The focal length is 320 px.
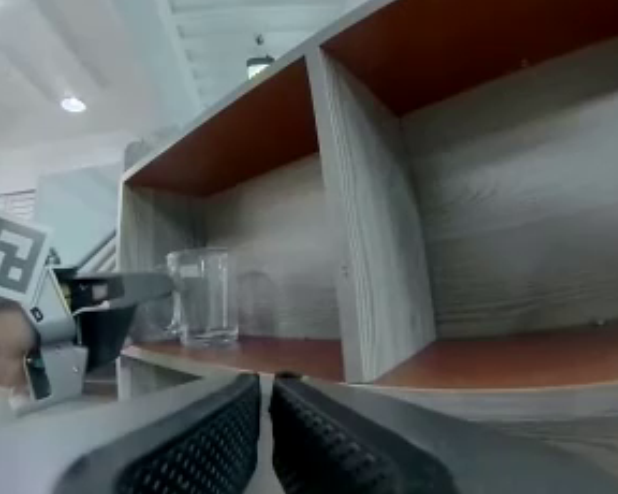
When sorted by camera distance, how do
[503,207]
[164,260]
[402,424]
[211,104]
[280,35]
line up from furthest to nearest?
1. [211,104]
2. [280,35]
3. [164,260]
4. [503,207]
5. [402,424]

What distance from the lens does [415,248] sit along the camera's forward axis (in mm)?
259

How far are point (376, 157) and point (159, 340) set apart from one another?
12.82 inches

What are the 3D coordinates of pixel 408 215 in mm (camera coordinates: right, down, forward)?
(81, -24, 258)

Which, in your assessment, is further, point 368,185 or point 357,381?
point 368,185

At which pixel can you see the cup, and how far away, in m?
[196, 295], 0.324 m

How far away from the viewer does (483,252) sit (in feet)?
0.830

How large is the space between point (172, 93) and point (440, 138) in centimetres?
253.5

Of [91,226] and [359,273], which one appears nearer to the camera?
[359,273]

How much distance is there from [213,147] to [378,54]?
185mm

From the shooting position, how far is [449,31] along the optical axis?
18.3cm

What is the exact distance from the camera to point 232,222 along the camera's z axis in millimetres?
428

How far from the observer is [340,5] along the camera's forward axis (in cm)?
184.1

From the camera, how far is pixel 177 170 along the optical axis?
355mm

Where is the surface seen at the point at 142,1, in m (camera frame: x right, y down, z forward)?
(-0.882, -1.332, 1.333)

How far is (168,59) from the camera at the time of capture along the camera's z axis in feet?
6.069

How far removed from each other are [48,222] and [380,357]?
11.524ft

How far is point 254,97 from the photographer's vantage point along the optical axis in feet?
0.775
